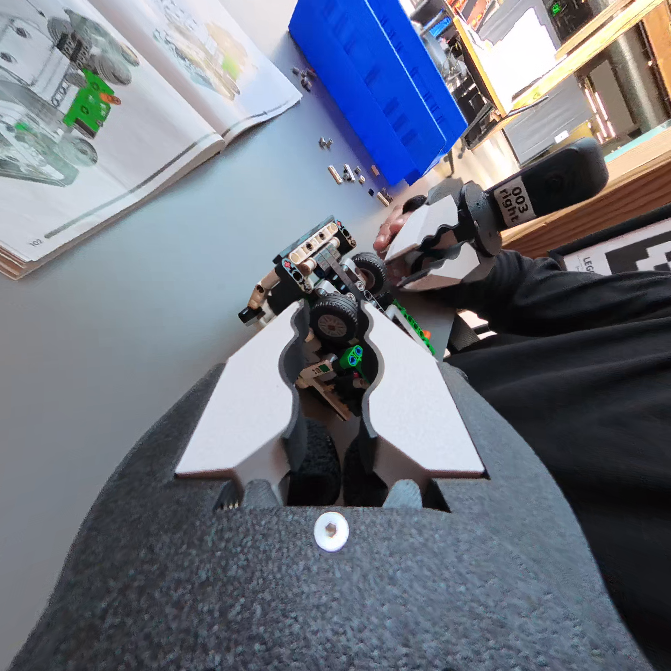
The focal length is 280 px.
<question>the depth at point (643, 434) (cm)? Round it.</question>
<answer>24 cm</answer>
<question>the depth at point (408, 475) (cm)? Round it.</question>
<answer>7 cm</answer>
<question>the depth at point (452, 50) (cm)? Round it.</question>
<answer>239 cm</answer>
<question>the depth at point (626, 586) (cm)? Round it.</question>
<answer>19 cm</answer>
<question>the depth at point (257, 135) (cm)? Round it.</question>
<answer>30 cm</answer>
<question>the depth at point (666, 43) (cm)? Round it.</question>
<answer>420 cm</answer>
